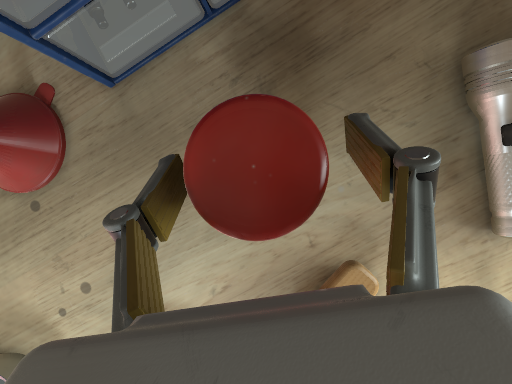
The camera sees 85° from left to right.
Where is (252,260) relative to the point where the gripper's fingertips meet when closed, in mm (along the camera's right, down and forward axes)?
(-8, 92, 127)

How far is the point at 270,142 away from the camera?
116 mm

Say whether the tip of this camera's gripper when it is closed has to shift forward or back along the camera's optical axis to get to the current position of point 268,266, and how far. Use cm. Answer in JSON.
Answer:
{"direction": "forward", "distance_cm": 12.5}

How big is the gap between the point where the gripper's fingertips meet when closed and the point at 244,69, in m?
0.163

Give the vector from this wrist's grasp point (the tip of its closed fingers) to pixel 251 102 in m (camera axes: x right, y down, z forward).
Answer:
(-0.006, -0.018, -0.055)

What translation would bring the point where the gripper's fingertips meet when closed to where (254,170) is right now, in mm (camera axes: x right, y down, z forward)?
(-5, 10, -54)

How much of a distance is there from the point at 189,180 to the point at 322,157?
0.188 ft

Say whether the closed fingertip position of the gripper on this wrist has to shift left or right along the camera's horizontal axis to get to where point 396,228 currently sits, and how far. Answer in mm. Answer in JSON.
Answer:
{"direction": "right", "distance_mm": 39}

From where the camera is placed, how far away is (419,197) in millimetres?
102

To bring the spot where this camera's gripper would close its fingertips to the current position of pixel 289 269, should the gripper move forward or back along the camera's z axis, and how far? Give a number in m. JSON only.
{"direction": "forward", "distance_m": 0.122}

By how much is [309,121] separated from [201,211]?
0.059 metres

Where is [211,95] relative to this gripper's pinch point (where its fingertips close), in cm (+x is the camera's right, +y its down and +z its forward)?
(-5.1, -8.3, 12.6)

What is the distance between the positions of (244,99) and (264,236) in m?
0.058

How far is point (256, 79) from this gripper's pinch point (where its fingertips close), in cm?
15.4

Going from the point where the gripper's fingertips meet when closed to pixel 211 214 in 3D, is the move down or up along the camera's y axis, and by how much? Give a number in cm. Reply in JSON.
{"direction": "down", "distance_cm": 2.9}

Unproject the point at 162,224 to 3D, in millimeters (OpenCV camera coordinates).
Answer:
(-48, 17, 144)

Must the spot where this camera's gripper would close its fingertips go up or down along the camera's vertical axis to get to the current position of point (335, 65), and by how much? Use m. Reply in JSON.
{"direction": "up", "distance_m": 0.107}

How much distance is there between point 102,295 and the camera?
1.060ft

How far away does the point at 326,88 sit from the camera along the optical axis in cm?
28.2

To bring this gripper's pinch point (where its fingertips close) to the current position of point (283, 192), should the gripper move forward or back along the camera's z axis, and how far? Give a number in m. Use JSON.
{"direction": "back", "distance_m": 0.055}
